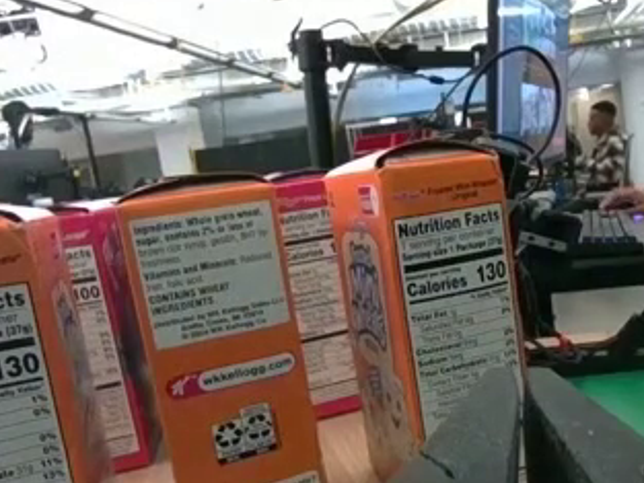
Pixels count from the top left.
The surface at (52, 99) lies at roughly 17.9 ft from the camera.
Measured from the camera, the surface at (89, 77) is 17.7 ft away.
Checking the surface at (640, 276) against the surface at (241, 50), the farther from the camera turns out to be the surface at (241, 50).
In camera coordinates, the surface at (215, 48) has a depth of 16.5 ft.
